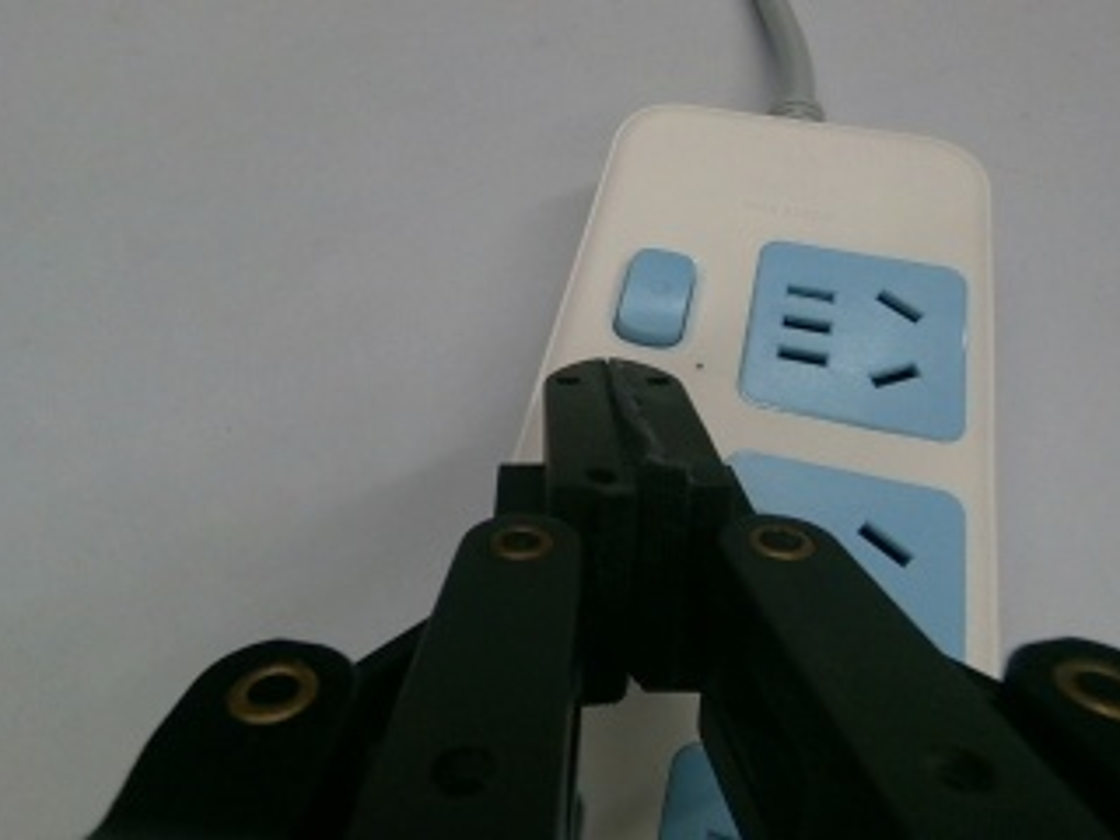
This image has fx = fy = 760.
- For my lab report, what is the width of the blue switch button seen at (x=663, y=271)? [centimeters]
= 1.0
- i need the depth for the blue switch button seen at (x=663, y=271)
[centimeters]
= 12.9
